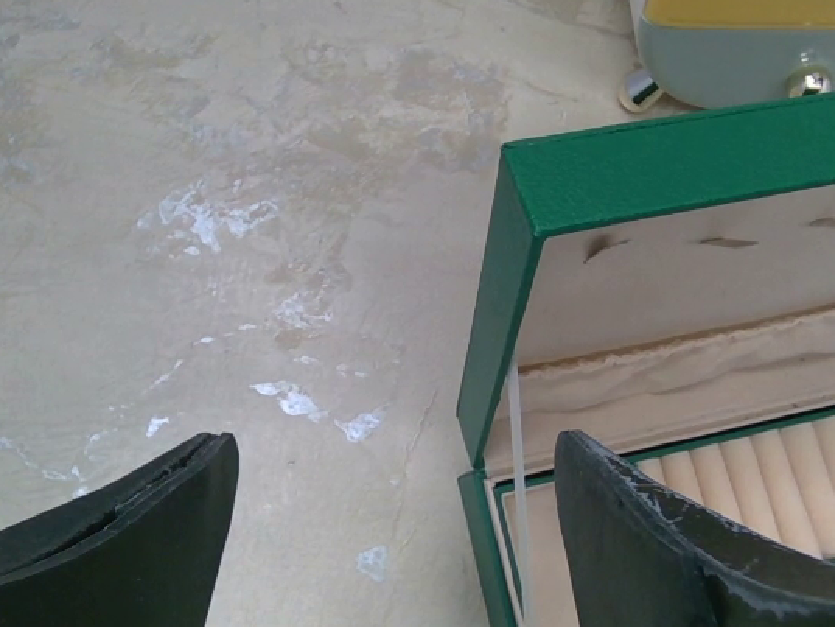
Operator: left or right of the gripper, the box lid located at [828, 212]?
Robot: right
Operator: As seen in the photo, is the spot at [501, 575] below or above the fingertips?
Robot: below
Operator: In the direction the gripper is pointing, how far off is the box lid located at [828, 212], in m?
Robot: 0.089 m
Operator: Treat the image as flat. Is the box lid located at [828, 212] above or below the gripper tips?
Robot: above
